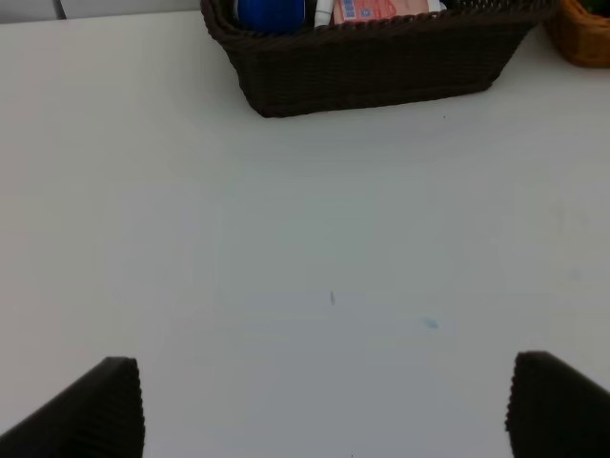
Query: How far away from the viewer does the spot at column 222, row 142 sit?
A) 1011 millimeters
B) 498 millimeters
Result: B)
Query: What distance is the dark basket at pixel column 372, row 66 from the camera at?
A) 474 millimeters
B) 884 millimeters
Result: A)
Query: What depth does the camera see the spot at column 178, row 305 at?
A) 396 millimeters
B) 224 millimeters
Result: A)
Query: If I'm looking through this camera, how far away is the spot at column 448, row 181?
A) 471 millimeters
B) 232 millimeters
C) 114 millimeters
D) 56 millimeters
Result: A)
